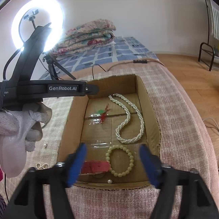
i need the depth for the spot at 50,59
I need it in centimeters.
35.4 centimeters
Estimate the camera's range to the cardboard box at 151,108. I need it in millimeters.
186 millimeters
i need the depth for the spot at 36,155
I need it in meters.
0.232 meters
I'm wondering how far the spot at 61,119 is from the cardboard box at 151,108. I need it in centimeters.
26.6 centimeters
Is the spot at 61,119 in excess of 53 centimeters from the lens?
No
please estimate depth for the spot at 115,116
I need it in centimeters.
26.0 centimeters
